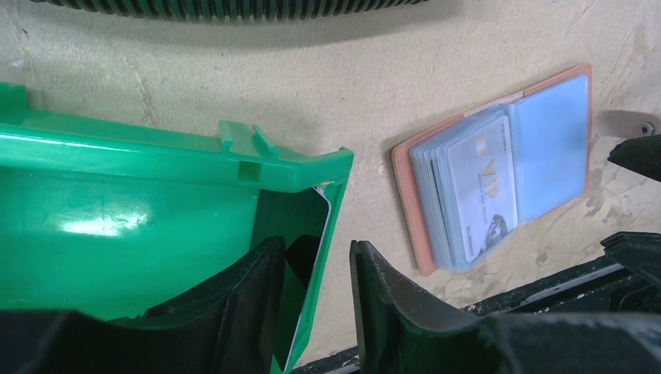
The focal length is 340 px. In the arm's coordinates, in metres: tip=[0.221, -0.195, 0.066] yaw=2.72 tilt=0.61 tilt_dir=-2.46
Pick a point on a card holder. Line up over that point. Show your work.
Card holder: at (545, 112)
Where the gripper would land: (317, 244)
Gap right in the image ≈ 0.165 m
Gap up in the image ≈ 0.053 m
Image right, in the arm's axes = (cos(yaw), sin(yaw)) = (cos(2.72), sin(2.72)) = (-0.912, 0.409)
Image up, in the arm's axes = (-sin(yaw), cos(yaw)) = (-0.409, -0.912)
Move = gap right × image right + gap up × image up = 0.165 × (-0.912, 0.409) + 0.053 × (-0.409, -0.912) = (-0.172, 0.019) m
New position = tip + move = (0.221, -0.195) + (-0.172, 0.019) = (0.049, -0.176) m
Length of the move = √((-0.172)² + 0.019²) = 0.173 m
Lined up already (within 0.02 m)? 0.173 ≥ 0.02, so no
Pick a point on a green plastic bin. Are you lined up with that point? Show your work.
Green plastic bin: at (139, 206)
Where the gripper would land: (317, 244)
Gap right in the image ≈ -0.080 m
Gap up in the image ≈ 0.008 m
Image right, in the arm's axes = (cos(yaw), sin(yaw)) = (cos(2.72), sin(2.72)) = (-0.912, 0.409)
Image up, in the arm's axes = (-sin(yaw), cos(yaw)) = (-0.409, -0.912)
Move = gap right × image right + gap up × image up = -0.080 × (-0.912, 0.409) + 0.008 × (-0.409, -0.912) = (0.070, -0.040) m
New position = tip + move = (0.221, -0.195) + (0.070, -0.040) = (0.291, -0.235) m
Length of the move = √(0.070² + (-0.040)²) = 0.081 m
Lined up (within 0.02 m)? 0.081 ≥ 0.02, so no
